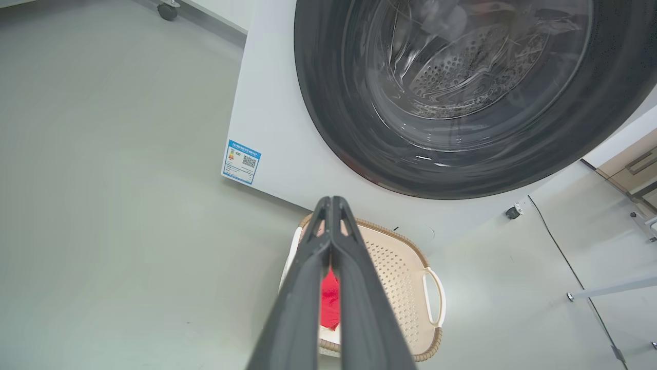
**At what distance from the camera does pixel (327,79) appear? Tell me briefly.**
Close to 37.8 centimeters.

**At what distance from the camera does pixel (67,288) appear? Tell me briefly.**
Close to 36.1 centimeters.

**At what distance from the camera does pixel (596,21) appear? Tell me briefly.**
Close to 28.1 centimeters.

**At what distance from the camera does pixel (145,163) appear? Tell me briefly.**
Close to 54.9 centimeters.

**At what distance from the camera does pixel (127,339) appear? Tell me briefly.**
Close to 35.7 centimeters.

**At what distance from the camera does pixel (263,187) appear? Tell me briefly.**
Close to 58.9 centimeters.

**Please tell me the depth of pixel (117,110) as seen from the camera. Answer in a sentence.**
The depth is 59.5 centimeters.

